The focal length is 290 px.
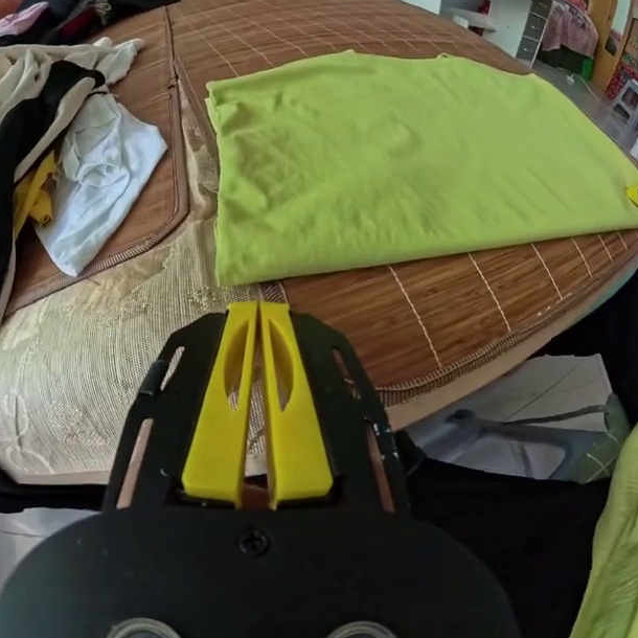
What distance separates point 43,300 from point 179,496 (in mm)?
280

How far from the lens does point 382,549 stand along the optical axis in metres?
0.048

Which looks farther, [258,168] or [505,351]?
[258,168]

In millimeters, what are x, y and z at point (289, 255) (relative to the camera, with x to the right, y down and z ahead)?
(-18, -41, 188)

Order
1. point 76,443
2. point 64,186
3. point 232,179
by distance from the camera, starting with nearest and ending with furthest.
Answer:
point 76,443 < point 232,179 < point 64,186

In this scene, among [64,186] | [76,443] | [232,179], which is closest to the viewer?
[76,443]

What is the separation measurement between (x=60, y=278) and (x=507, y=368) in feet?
1.288

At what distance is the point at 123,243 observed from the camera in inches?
8.91

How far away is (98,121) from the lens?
0.278 meters

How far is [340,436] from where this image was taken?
7.5cm

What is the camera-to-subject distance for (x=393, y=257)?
0.658 ft

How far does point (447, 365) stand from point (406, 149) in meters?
0.213

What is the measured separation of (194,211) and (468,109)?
0.377 metres

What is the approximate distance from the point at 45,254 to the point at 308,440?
351mm

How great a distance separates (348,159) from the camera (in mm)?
257

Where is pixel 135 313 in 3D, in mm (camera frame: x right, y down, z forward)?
(-123, -3, 174)

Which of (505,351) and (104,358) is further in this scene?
(505,351)

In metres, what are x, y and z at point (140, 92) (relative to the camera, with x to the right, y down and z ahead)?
(-0.287, -0.400, 0.356)

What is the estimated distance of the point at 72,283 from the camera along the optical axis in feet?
0.683

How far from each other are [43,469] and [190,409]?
0.241 metres

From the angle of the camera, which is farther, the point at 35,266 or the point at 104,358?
the point at 35,266

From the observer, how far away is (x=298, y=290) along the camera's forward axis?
0.195 metres

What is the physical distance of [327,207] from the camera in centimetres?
21.2
